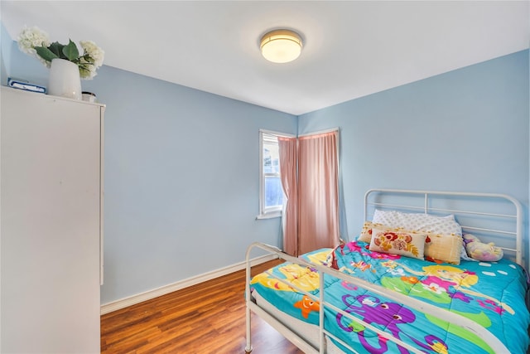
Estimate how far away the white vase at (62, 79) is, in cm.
128.6
